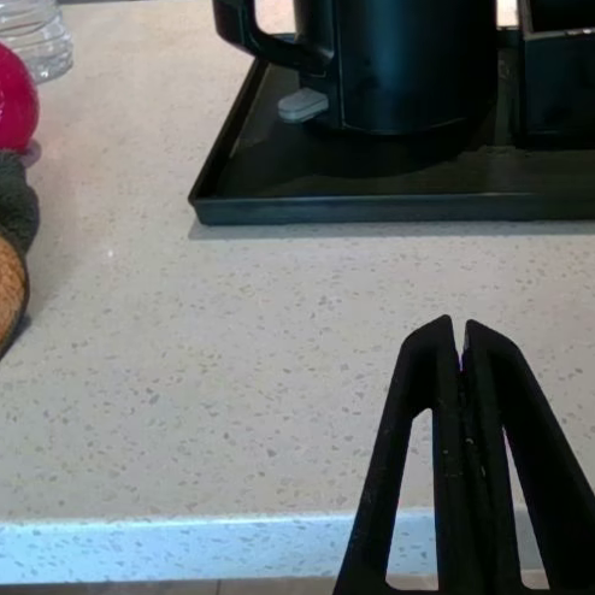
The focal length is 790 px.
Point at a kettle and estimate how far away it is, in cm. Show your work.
Pixel: (393, 48)
Opposite edges: (227, 40), (496, 40)
Size in pixels = 496 - 227 = 269 px
Actual size ≈ 17.4 cm
Distance from the camera = focal length * actual size / size in pixels = 790 * 17.4 / 269 = 51.1 cm
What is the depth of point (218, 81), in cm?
61.5
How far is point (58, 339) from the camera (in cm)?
39.4
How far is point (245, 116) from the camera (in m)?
0.554
